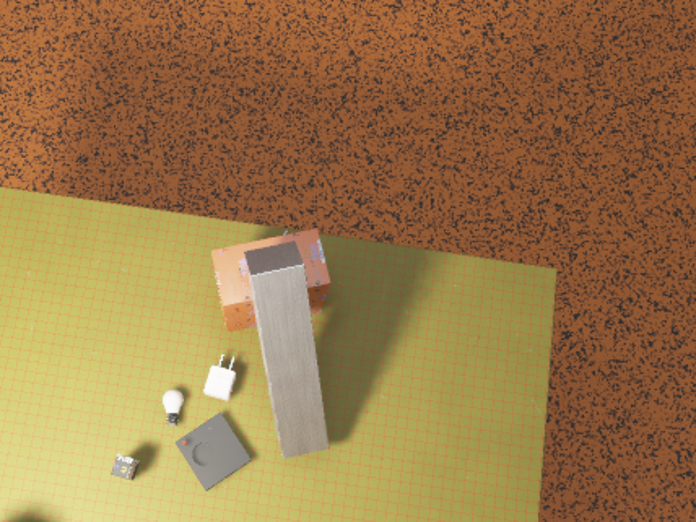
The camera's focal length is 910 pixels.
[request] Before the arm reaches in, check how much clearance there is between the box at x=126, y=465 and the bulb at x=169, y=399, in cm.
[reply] 5 cm
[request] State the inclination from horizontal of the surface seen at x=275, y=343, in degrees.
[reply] 49 degrees
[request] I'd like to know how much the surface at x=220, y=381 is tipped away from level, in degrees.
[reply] 1 degree
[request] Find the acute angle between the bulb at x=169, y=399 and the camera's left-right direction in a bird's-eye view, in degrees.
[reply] 89 degrees
